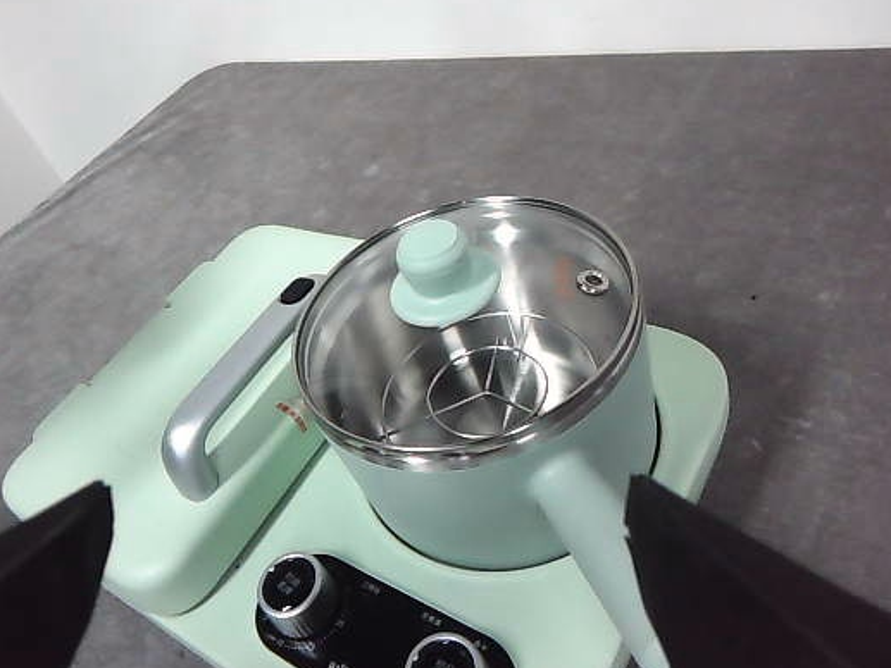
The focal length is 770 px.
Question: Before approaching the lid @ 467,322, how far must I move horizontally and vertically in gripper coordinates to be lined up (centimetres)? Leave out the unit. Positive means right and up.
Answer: (4.4, -5.6)

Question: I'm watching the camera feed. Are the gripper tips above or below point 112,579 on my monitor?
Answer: above

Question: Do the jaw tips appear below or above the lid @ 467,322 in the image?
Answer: below

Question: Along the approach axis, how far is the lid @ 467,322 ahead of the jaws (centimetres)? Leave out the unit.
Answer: 22.0

